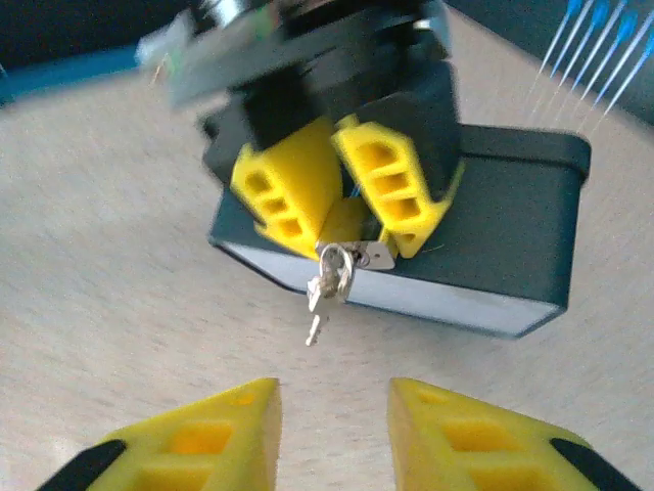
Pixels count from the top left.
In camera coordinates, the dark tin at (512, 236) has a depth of sixteen centimetres.
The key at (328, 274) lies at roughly fifteen centimetres from the camera.
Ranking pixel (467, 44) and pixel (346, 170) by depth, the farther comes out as pixel (467, 44).
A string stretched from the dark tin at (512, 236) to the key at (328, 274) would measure eight centimetres.
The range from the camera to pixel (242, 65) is eleven centimetres.
